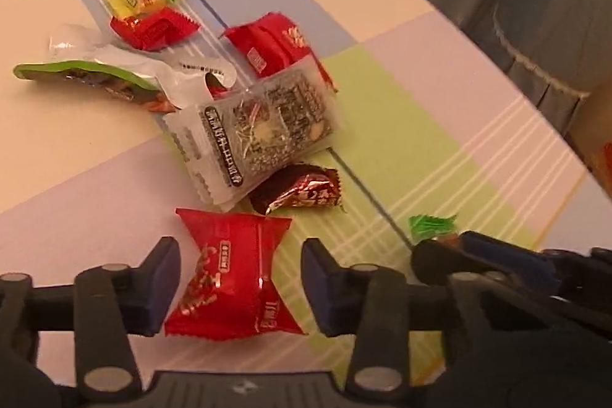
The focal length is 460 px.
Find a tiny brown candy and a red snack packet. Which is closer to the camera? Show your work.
Tiny brown candy: at (295, 186), depth ≈ 20.7 cm
Red snack packet: at (230, 298), depth ≈ 16.0 cm
Depths: 16.0 < 20.7
Closer to the camera: red snack packet
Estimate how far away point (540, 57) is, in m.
1.002
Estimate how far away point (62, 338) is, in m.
0.167
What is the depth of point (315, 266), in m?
0.119
